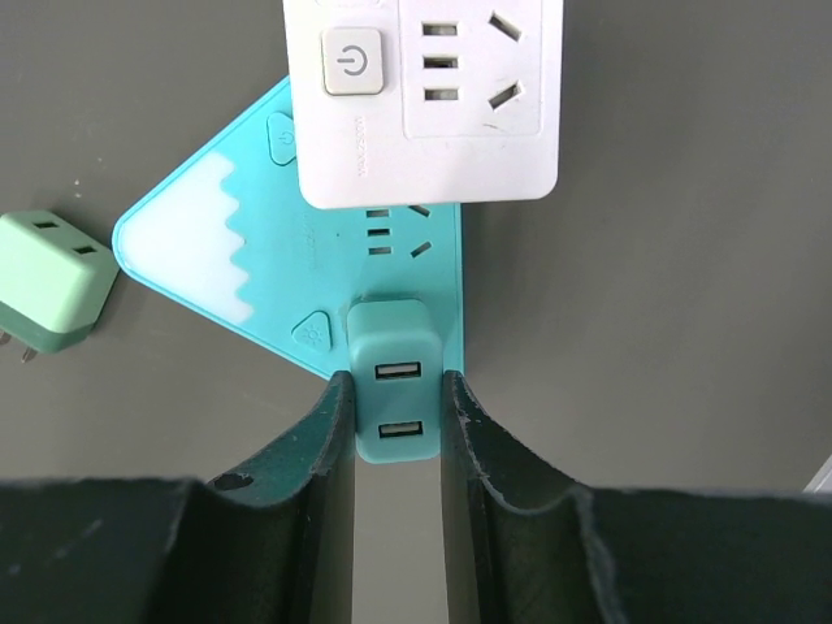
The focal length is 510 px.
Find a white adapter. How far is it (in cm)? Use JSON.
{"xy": [429, 98], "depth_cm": 11.7}
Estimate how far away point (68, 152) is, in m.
0.206
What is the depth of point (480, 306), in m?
0.211
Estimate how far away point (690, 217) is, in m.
0.195
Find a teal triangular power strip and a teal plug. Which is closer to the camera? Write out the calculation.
Teal triangular power strip: pixel (261, 278), depth: about 16.9 cm
Teal plug: pixel (393, 341), depth: about 13.7 cm
Comparison: 13.7 < 16.9
Closer to the camera: teal plug
